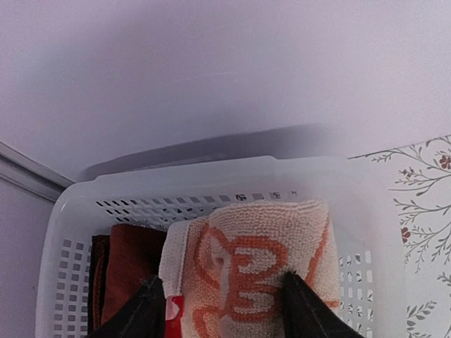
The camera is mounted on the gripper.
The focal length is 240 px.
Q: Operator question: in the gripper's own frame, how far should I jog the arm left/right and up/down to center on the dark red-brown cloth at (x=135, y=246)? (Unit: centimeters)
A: 7.4 cm to the left and 5.3 cm down
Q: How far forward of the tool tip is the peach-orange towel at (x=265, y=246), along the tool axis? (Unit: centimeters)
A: 0.5 cm
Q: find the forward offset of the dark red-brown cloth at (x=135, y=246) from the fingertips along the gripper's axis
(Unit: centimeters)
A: 7.5 cm
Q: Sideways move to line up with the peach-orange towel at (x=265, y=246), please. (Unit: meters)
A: 0.016 m to the right
